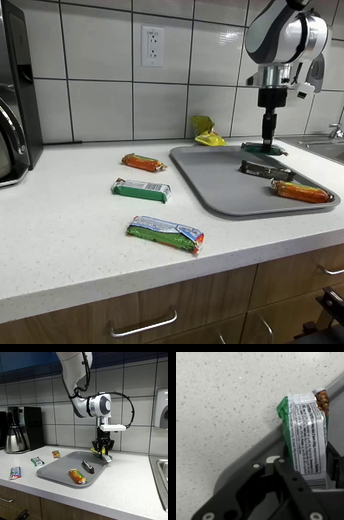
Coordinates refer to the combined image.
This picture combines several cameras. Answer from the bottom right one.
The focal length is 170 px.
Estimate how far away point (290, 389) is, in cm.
20.0
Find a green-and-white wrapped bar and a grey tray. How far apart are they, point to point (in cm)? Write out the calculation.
Green-and-white wrapped bar: at (304, 419), depth ≈ 14.4 cm
Grey tray: at (343, 429), depth ≈ 21.2 cm
Offset across the image ≈ 6.1 cm
Depth offset = 21.2 - 14.4 = 6.8 cm
Straight-line distance = sqrt(offset across the image^2 + depth offset^2) = sqrt(6.1^2 + 6.8^2) = 9.1 cm
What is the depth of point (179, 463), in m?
0.21
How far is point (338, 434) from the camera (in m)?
0.21
